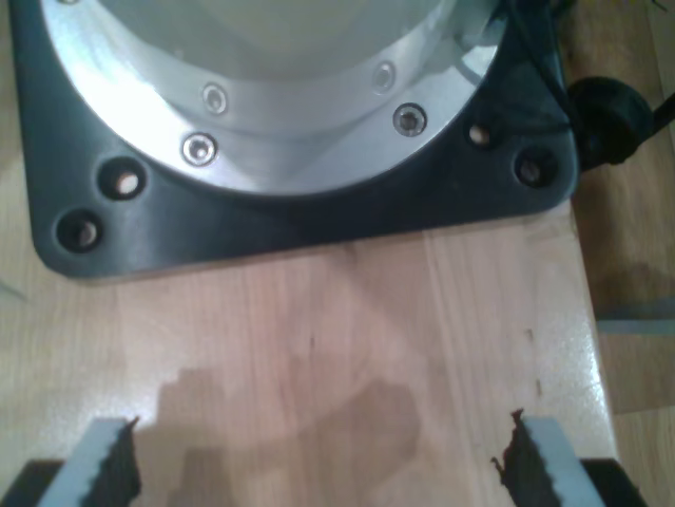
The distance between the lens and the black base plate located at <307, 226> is 16 centimetres.
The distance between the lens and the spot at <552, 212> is 18 centimetres.
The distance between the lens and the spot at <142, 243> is 17 centimetres.
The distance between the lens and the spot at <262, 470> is 17 centimetres.
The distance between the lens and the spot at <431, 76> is 12 centimetres.
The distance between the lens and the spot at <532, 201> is 18 centimetres.
